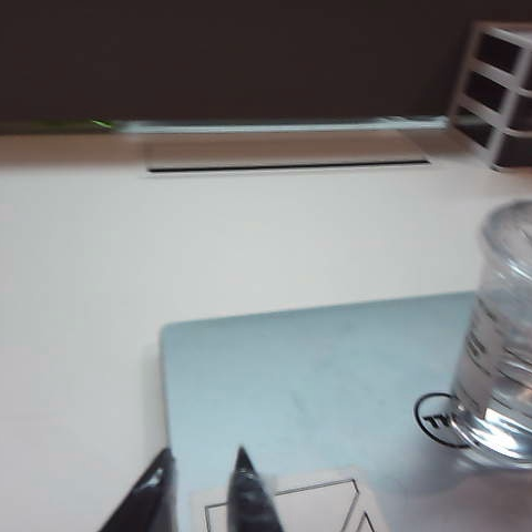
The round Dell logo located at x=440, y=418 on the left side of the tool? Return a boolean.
False
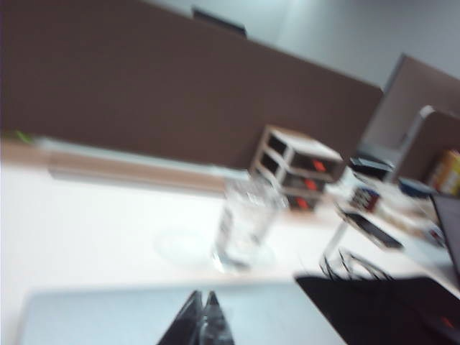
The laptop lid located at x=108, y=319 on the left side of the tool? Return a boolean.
True
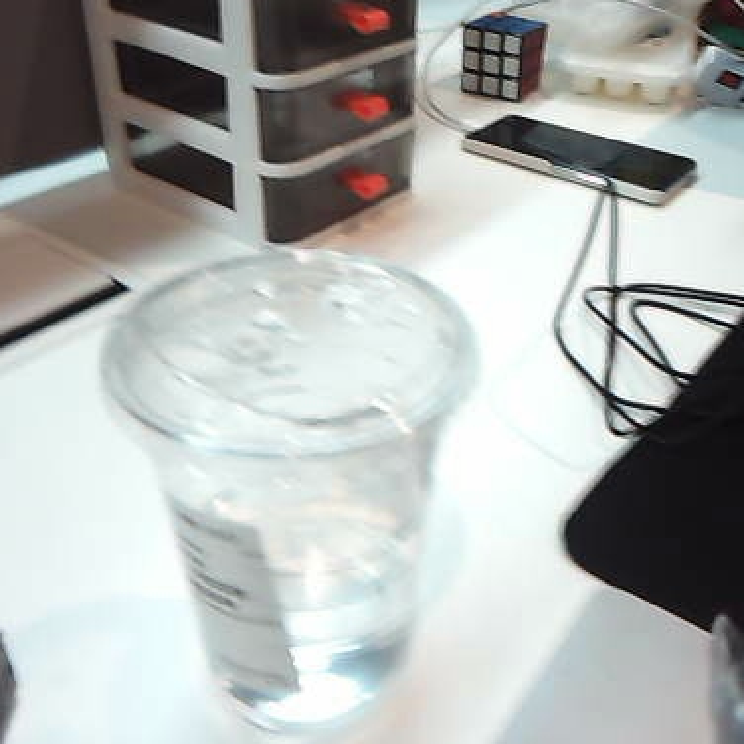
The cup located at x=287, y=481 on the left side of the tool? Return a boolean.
True
